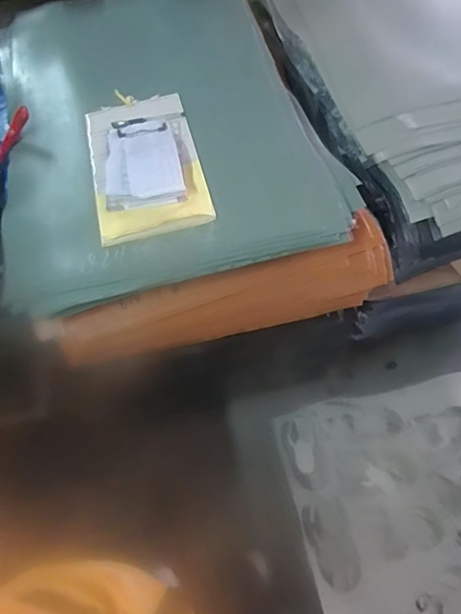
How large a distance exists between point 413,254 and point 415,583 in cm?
71.4

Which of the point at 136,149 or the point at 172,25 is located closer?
the point at 136,149

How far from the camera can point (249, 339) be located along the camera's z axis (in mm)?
1133

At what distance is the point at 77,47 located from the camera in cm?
106.5

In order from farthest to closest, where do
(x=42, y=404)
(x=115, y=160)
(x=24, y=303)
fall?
(x=42, y=404) → (x=115, y=160) → (x=24, y=303)

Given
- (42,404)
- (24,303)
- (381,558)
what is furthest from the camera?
(42,404)

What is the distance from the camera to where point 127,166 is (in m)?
0.841

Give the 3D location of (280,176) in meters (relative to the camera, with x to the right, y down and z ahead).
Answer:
(0.113, -0.293, 1.010)

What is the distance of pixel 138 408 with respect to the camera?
1.208 metres

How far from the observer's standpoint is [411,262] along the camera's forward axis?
0.959 m

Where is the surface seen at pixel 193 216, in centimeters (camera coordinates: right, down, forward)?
(-6.4, -15.8, 78.9)

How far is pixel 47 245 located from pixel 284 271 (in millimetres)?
434

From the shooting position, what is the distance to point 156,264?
0.771 metres

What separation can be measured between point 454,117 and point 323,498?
0.892m

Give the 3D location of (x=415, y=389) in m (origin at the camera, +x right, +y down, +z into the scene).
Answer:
(0.489, 0.217, 1.191)

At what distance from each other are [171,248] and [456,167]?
595 mm

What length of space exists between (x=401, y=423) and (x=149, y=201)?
0.826 meters

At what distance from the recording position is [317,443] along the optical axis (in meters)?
1.118

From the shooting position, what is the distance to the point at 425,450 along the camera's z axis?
1.078 m

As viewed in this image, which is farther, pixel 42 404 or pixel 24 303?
pixel 42 404

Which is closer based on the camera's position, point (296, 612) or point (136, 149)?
point (136, 149)

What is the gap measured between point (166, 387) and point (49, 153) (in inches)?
24.58

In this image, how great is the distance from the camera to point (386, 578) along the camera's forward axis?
100.1 centimetres
